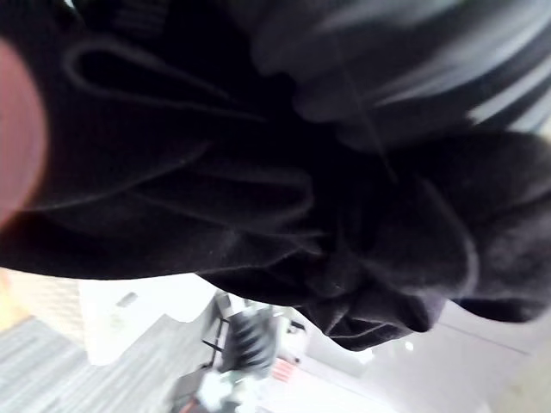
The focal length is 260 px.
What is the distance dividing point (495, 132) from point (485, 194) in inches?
0.58

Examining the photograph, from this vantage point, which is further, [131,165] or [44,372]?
[44,372]

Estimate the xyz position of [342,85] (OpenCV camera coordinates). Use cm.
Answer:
(1.4, -2.8, 5.7)

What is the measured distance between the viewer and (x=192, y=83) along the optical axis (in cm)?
6.6

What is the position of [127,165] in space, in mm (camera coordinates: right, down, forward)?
(-41, -13, 70)

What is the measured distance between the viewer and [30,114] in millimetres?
63

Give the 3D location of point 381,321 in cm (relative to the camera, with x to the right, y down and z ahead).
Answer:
(3.4, 3.6, 8.7)

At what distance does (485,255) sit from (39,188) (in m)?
0.124

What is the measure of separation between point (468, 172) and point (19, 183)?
12.2 centimetres

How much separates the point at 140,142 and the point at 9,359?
0.980 meters

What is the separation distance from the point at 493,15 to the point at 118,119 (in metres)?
0.082

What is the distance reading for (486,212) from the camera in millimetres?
61

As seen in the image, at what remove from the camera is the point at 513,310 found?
0.072 meters

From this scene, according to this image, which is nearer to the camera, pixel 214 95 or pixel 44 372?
pixel 214 95

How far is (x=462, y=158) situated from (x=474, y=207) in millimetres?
12

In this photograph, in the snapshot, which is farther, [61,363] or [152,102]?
[61,363]

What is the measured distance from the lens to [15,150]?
7.0 cm

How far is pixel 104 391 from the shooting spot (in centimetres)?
103.1

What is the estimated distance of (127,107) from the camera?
0.220 feet

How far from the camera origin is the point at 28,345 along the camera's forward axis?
70.2cm

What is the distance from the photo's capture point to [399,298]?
0.265 ft
